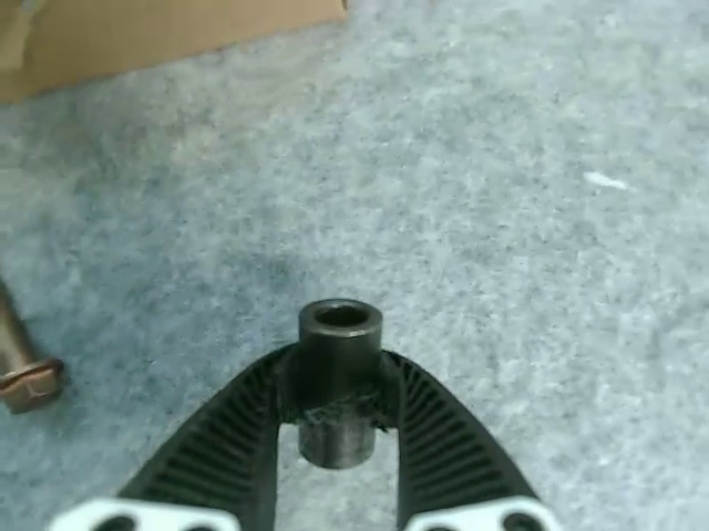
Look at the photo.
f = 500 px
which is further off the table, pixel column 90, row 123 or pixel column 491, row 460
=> pixel column 491, row 460
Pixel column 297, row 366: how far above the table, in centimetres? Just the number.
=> 4.8
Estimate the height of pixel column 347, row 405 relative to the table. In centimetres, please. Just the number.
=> 5.1
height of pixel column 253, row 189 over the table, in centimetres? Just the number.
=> 0.0
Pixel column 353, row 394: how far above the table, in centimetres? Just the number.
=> 5.1
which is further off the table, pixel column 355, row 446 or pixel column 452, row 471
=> pixel column 452, row 471
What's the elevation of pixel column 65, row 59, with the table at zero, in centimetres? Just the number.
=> 1.6
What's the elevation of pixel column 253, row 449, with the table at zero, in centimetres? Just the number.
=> 6.7
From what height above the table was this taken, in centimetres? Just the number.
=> 15.6
